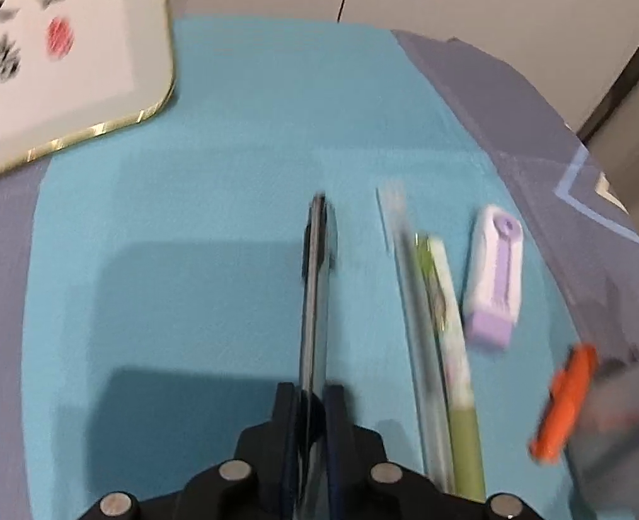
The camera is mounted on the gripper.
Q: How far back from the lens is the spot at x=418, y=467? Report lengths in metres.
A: 0.117 m
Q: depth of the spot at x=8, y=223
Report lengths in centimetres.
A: 13.4 cm
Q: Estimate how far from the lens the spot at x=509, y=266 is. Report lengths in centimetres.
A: 16.0 cm
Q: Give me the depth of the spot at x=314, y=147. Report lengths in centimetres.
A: 19.3 cm
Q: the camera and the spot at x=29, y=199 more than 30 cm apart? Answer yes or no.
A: no
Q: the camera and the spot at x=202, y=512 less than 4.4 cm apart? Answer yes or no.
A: no
